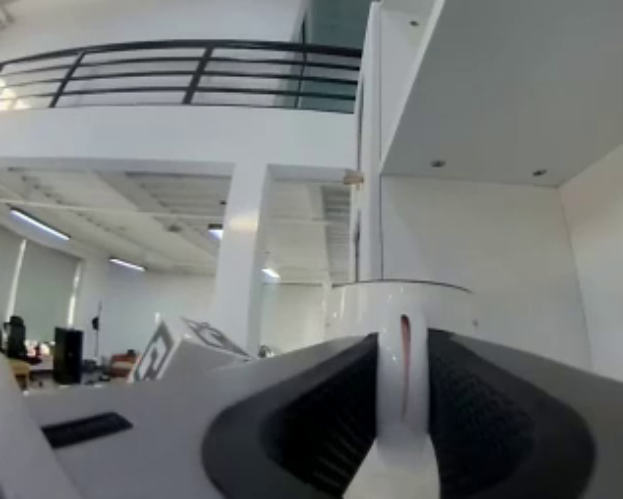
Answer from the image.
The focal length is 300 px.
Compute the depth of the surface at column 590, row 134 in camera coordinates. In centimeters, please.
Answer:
around 17.7 cm
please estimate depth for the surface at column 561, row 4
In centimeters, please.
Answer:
around 8.1 cm
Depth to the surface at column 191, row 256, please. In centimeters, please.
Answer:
around 551.3 cm
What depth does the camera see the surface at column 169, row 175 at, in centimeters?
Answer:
around 301.4 cm
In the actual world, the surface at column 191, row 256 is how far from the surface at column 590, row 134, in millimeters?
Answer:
around 5845 mm
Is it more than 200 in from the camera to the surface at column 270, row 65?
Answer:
nope
